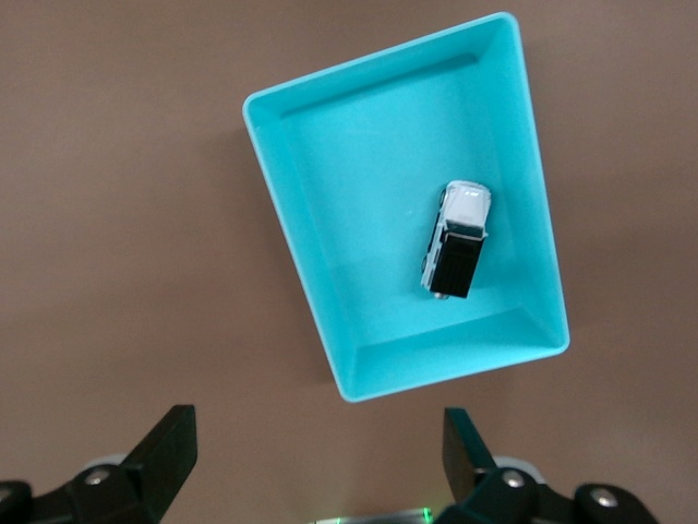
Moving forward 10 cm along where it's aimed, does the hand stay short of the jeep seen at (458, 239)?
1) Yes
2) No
1
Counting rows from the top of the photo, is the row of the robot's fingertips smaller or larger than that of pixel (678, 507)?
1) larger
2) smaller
2
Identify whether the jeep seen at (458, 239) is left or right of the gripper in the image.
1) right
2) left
1
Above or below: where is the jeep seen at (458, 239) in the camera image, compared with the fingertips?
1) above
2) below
1
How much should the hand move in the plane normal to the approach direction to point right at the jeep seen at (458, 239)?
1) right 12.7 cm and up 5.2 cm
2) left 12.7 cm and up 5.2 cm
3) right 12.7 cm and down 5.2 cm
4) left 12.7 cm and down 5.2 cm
1
